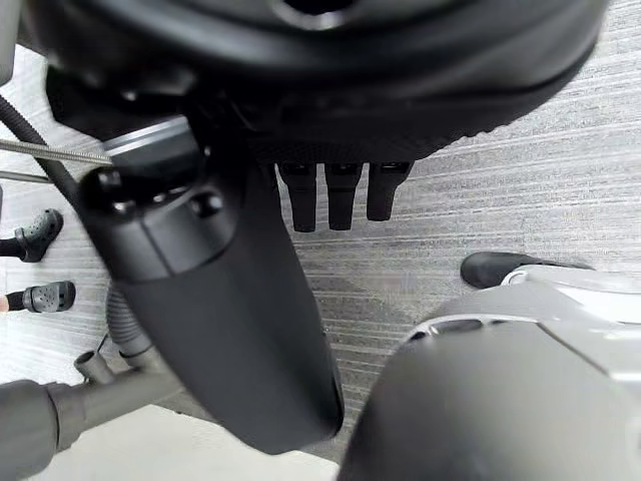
Operator: i need the depth for the floor at (521,189)
[a] 13.7 in
[b] 20.7 in
Robot: b
Operator: the surface at (269,200) further from lens than the surface at (628,94)
[a] Yes
[b] No
Robot: b
Operator: Find the distance between the floor at (521,189) and the surface at (269,200).
[a] 48.5 in
[b] 23.2 in
Robot: b
Operator: Give the 3D distance separating the surface at (437,261) and the surface at (436,215).
[a] 5.6 in
[b] 3.4 in
Robot: b
Operator: what depth is the surface at (436,215) at
[a] 22.9 in
[b] 45.5 in
[c] 11.5 in
Robot: a
